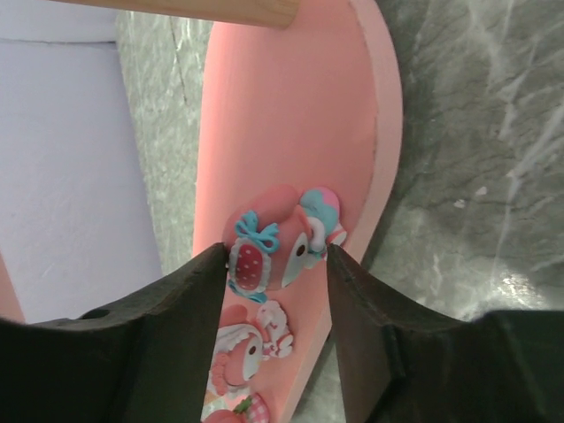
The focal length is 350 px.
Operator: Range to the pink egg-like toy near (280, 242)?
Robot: 135 mm.
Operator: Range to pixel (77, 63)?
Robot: 608 mm.
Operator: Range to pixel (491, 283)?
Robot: 141 mm.
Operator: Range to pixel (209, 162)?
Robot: 287 mm.
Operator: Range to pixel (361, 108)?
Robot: 145 mm.
